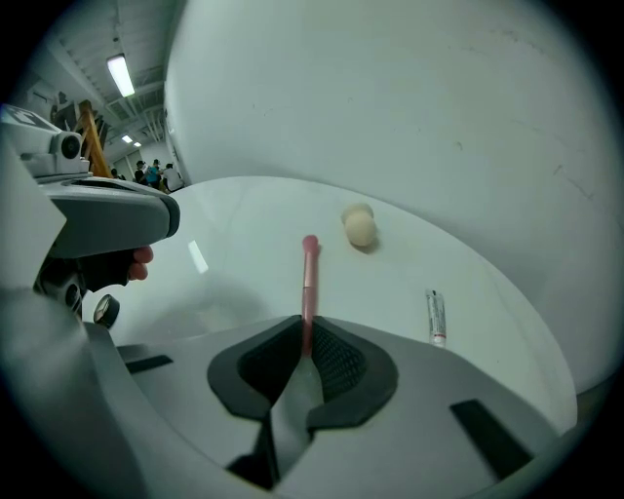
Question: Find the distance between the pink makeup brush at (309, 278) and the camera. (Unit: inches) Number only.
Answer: 5.8

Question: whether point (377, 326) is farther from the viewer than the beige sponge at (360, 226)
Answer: no

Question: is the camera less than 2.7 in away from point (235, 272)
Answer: no

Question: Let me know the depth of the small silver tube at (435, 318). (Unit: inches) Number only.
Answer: 4.2

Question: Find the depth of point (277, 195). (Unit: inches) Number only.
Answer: 11.6

